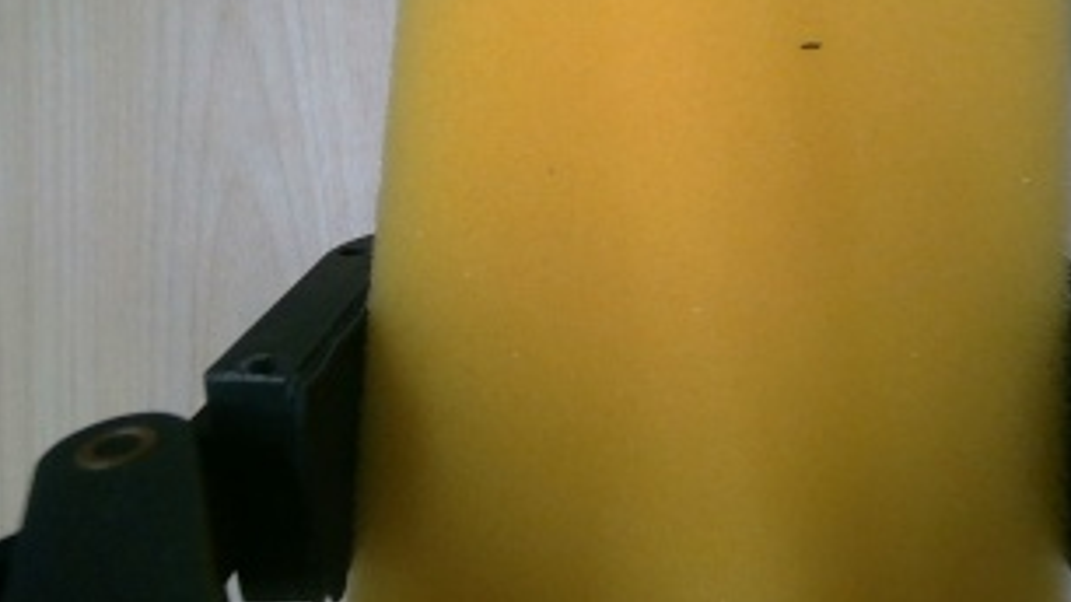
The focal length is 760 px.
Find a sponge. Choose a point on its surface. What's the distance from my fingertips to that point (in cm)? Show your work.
Where the fingertips would meet: at (671, 260), depth ≈ 11.2 cm
Sponge: at (729, 218), depth ≈ 7.1 cm
Forward = object depth - fingertip depth = 7.1 - 11.2 = -4.1 cm
Right of the fingertips ≈ 0.2 cm
Down from the fingertips ≈ -0.6 cm
Straight-line distance = √(forward² + right² + down²) = √((-4.1)² + 0.2² + (-0.6)²) = 4.1 cm
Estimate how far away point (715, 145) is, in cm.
7.1
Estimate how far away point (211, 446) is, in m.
0.064
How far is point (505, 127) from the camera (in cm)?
7.2
